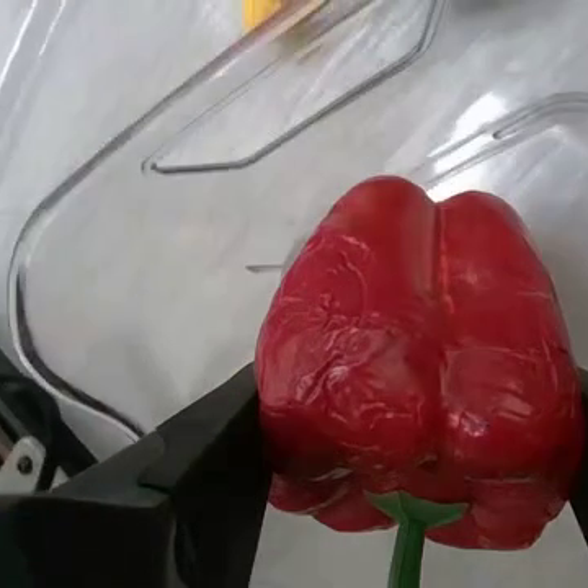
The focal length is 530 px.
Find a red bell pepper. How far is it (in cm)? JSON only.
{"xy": [422, 422], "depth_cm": 8.0}
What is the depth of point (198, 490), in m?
0.065
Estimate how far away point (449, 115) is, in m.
0.202
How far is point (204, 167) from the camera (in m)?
0.241
